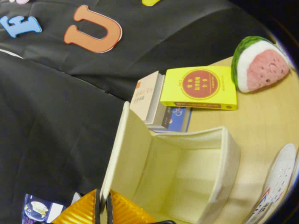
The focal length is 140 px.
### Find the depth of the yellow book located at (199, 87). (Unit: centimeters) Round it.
45 cm

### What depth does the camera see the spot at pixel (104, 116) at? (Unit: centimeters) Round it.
95 cm

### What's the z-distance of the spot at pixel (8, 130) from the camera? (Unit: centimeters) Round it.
52 cm

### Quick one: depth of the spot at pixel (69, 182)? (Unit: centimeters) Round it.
73 cm

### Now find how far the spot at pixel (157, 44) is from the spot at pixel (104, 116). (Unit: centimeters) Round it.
67 cm

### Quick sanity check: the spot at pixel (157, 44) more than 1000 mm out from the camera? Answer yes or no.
No

